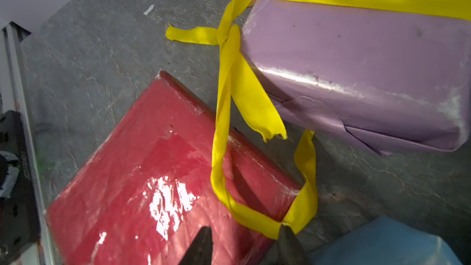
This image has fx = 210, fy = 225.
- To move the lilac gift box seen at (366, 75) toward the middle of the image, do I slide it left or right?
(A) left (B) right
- (A)
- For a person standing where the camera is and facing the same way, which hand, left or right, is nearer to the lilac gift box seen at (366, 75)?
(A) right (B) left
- (A)
